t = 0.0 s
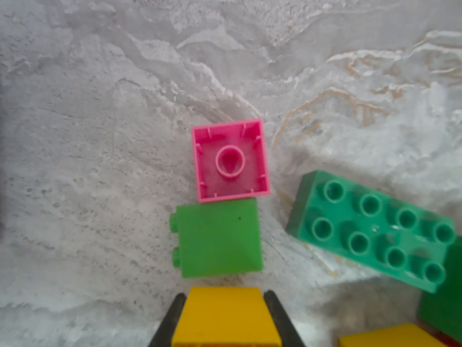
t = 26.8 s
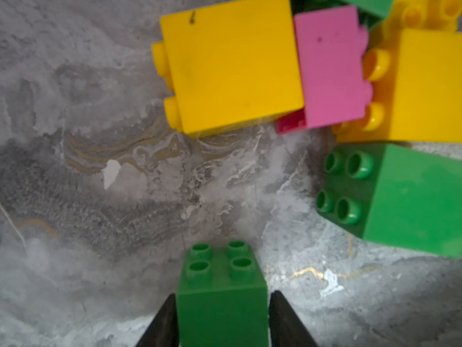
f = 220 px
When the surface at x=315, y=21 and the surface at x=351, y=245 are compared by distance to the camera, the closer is the surface at x=315, y=21.
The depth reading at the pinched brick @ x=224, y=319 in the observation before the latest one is 7.0 cm.
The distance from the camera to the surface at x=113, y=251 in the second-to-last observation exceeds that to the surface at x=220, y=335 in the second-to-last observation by 5.0 cm.
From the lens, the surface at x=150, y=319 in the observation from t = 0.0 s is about 10.9 cm away.
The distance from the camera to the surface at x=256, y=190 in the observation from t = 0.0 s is 10.4 cm.
